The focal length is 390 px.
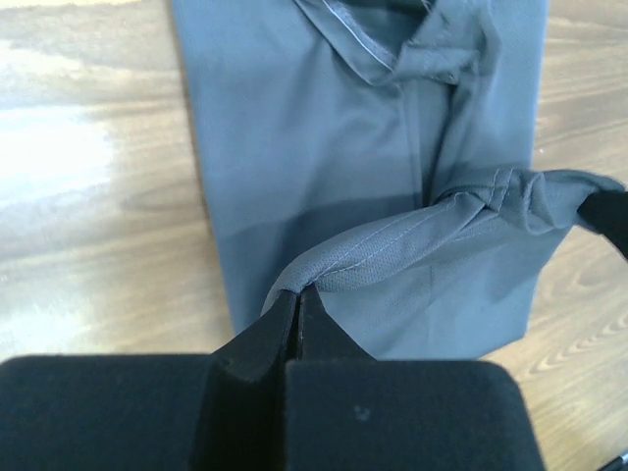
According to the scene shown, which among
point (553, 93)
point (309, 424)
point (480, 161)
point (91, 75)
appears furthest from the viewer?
point (553, 93)

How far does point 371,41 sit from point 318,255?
11.8 centimetres

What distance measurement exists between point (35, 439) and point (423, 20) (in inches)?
9.24

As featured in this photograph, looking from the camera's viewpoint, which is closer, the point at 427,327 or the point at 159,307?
the point at 159,307

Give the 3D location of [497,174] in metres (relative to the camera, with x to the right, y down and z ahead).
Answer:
(0.094, -0.034, 0.197)

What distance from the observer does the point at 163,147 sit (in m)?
0.172

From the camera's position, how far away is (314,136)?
19.7 cm

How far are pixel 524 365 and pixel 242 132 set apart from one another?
302 mm

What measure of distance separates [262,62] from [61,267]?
0.129m

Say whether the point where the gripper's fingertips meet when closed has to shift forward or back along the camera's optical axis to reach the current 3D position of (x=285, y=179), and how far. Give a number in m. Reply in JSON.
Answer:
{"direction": "forward", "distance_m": 0.046}

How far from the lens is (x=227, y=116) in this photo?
0.178 meters

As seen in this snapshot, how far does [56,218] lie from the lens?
0.532 feet

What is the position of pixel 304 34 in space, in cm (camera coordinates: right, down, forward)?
(-0.6, -9.9, 18.3)

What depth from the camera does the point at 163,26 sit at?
0.527 feet

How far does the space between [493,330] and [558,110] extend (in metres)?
0.165

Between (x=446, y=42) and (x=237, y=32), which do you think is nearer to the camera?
(x=237, y=32)

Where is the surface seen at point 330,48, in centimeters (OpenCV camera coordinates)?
(0.7, -9.5, 19.0)

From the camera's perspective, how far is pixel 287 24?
0.586 feet

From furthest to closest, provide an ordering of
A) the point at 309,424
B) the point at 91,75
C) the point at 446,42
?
1. the point at 446,42
2. the point at 91,75
3. the point at 309,424

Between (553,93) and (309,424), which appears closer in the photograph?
(309,424)

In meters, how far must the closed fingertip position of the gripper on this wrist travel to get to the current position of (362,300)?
0.077

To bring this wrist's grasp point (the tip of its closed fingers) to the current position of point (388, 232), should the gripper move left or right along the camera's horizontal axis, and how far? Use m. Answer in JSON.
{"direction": "right", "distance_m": 0.038}

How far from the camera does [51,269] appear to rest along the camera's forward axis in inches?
6.54

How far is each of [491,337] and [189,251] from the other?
0.231 metres

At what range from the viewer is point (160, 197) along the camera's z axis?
17.7cm

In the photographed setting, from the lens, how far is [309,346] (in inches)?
3.25

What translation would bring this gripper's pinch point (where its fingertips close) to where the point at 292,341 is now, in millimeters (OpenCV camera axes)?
(1, 6, -55)
